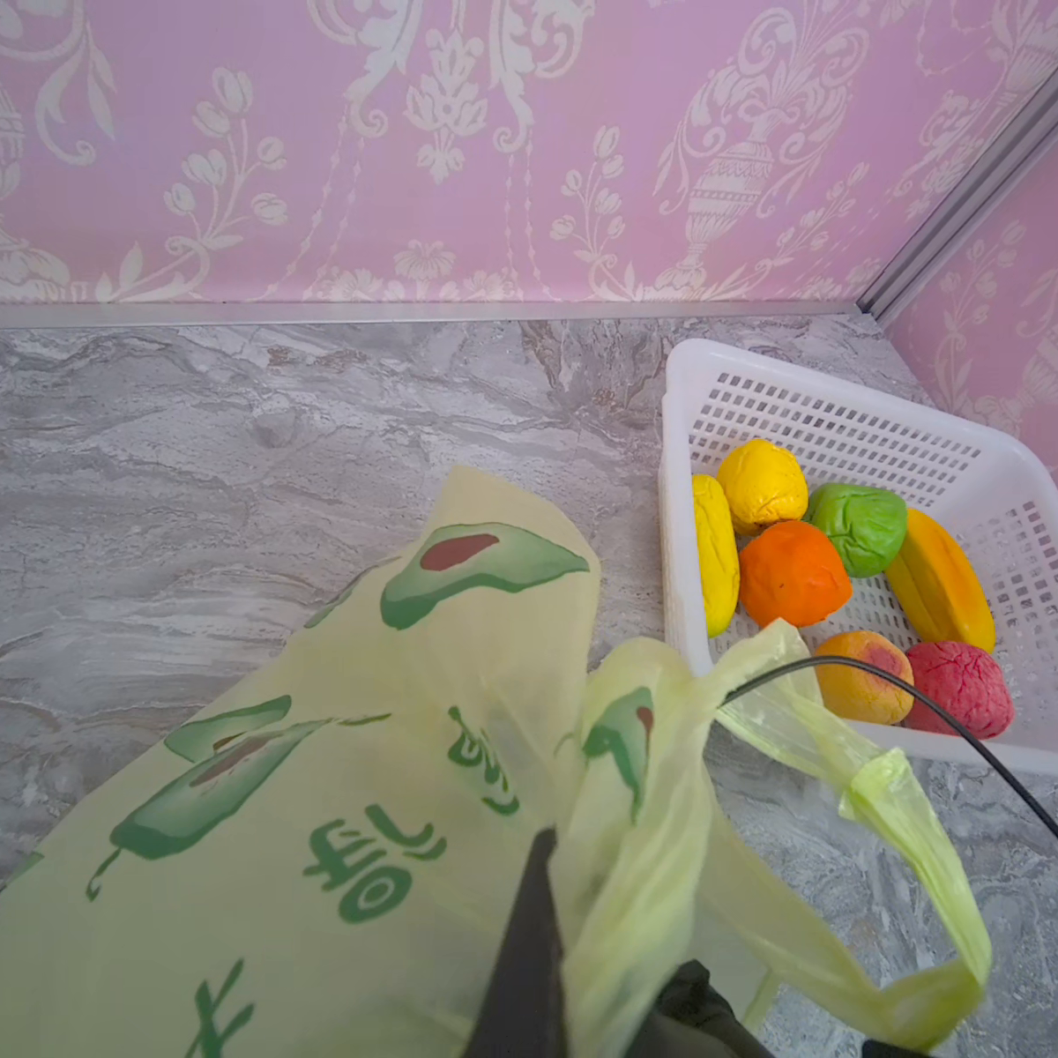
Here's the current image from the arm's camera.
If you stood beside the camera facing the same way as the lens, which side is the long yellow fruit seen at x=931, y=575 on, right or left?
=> right
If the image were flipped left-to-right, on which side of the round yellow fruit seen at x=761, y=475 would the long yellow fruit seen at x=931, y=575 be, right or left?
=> left
